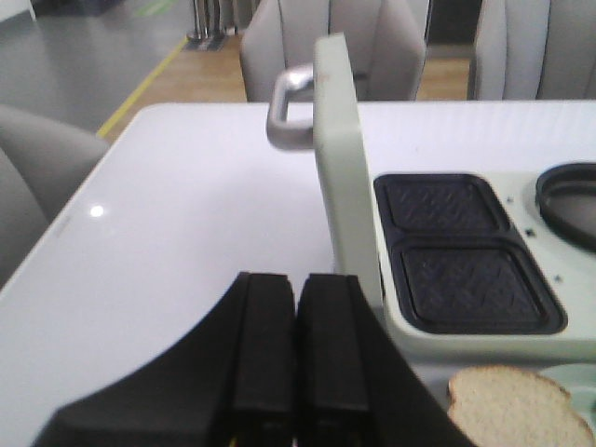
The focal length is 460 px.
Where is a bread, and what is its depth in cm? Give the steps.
Location: (504, 405)
Endpoints: (451, 406), (570, 406)
Span in the image = 570 - 451 = 119 px
True span ≈ 9.2 cm
Distance from the camera = focal length × true span / span in the image = 460 × 9.2 / 119 = 35.6 cm
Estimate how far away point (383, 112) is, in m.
0.86
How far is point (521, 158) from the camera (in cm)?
70.5
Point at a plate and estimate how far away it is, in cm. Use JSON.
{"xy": [575, 377], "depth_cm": 39.0}
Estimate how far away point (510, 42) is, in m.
1.24
